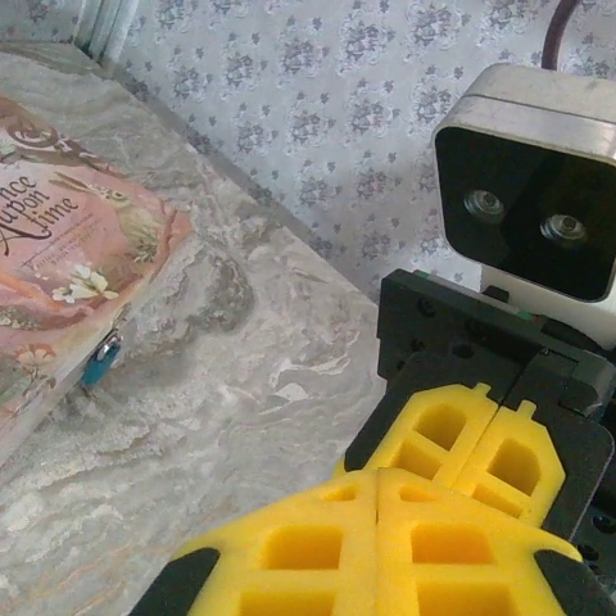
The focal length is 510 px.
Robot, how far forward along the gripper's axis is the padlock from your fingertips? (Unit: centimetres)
22.1 cm.
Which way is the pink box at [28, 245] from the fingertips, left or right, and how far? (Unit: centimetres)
Left: 21.5 cm.
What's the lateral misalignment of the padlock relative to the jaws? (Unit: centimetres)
Left: 18.4 cm.
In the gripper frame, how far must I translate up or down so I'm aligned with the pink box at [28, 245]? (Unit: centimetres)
Down: 2.7 cm.
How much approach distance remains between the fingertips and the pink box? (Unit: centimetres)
22.6 cm.
